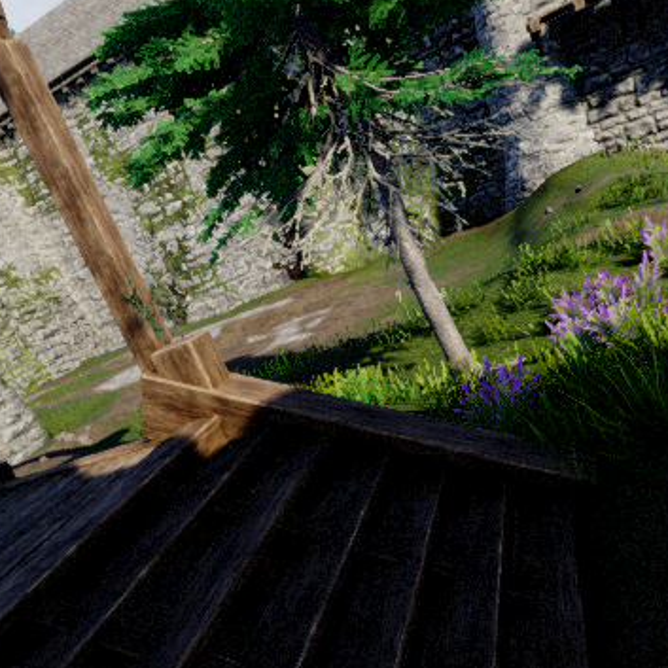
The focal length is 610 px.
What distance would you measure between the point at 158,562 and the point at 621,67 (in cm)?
2320

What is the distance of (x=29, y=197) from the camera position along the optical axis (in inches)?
1283

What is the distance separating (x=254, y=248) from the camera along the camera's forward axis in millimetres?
29758

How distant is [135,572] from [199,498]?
628 millimetres

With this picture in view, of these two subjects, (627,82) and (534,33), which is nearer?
(534,33)

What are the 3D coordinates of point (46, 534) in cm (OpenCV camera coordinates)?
(-173, 121, 360)

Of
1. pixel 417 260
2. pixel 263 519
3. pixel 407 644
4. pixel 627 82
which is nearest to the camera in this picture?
pixel 407 644

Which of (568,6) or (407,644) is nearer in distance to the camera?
(407,644)

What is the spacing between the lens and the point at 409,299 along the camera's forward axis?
61.8 feet

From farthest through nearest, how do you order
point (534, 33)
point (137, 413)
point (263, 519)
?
point (534, 33), point (137, 413), point (263, 519)

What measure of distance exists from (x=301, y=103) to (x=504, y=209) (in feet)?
64.5

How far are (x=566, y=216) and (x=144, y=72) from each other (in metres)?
12.0

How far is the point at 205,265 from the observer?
3083 centimetres

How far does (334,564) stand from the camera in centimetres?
300

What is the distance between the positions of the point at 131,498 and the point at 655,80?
22952 mm

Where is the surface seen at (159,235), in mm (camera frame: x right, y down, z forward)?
(-8900, -5008, 31051)

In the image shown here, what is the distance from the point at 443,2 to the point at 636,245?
18.6 feet

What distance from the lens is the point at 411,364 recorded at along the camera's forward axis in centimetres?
1009

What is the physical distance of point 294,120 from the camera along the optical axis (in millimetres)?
7884

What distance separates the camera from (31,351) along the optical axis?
29588mm

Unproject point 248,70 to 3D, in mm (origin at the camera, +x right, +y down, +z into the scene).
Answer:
(-968, -2983, 6951)

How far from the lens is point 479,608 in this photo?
9.31 feet
